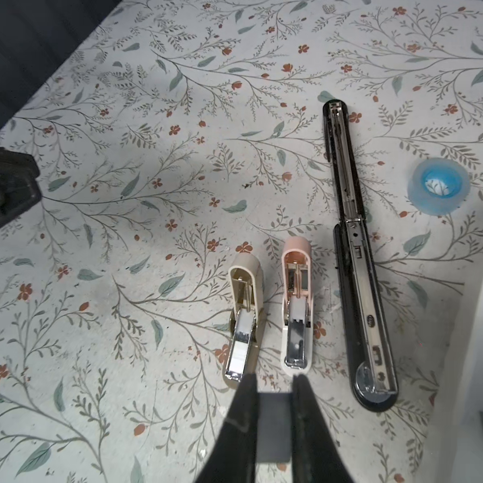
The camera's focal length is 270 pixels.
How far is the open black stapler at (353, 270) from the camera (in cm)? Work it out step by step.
Actual size ~ 28.4 cm
Opposite edges: (323, 106), (379, 412)
Apparent size = sqrt((379 - 323)**2 + (412 - 106)**2) = 311 px
Depth = focal length * actual size / apparent size = 270 * 28.4 / 311 = 24.7 cm
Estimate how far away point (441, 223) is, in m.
0.26
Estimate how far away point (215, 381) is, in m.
0.24
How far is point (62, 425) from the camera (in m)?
0.25
